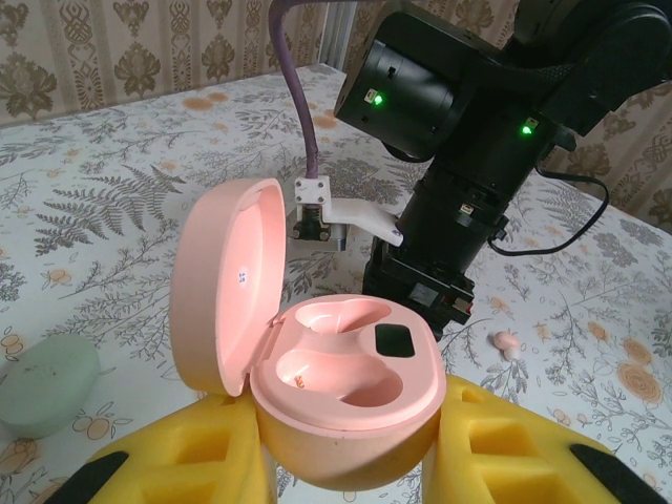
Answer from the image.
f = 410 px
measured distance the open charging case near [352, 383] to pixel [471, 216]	18.5cm
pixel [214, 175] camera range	45.6cm
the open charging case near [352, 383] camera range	8.5cm
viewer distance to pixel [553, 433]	6.6cm
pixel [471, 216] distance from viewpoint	24.7cm
